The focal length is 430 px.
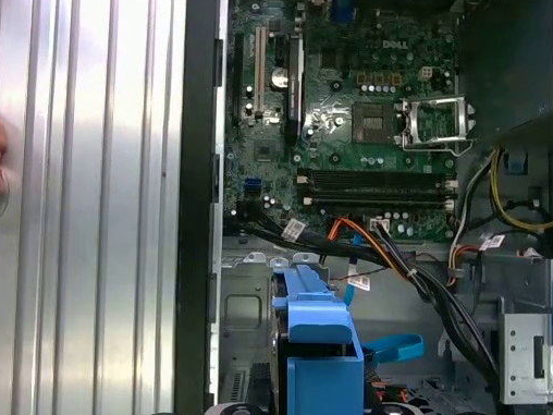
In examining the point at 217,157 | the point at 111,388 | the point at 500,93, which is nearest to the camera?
the point at 217,157

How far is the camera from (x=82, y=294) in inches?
17.20

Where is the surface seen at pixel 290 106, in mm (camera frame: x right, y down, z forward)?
(12, -86, 368)

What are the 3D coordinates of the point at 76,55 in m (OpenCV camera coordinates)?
(-0.209, -0.159, 0.455)

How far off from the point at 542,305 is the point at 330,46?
30.6 cm

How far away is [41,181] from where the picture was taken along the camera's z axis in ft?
1.455

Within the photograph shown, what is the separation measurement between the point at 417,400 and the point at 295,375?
339 mm

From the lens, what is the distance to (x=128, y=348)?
434 millimetres

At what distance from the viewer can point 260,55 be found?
0.431 m

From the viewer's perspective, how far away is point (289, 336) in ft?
0.399

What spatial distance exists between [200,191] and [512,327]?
0.741ft

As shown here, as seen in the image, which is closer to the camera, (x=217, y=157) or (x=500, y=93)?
(x=217, y=157)

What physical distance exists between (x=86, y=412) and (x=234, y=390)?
0.571 feet

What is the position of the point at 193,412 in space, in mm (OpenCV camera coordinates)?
(-51, 126, 263)

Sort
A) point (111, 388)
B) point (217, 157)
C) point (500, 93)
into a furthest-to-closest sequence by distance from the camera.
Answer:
point (111, 388) → point (500, 93) → point (217, 157)

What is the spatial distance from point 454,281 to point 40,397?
42.2 cm

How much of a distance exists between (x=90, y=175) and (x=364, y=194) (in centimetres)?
27.8

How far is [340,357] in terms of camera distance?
0.383 feet

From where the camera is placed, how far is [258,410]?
115mm

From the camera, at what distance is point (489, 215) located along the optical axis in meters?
0.448

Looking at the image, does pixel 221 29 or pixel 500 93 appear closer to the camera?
pixel 221 29

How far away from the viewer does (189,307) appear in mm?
267
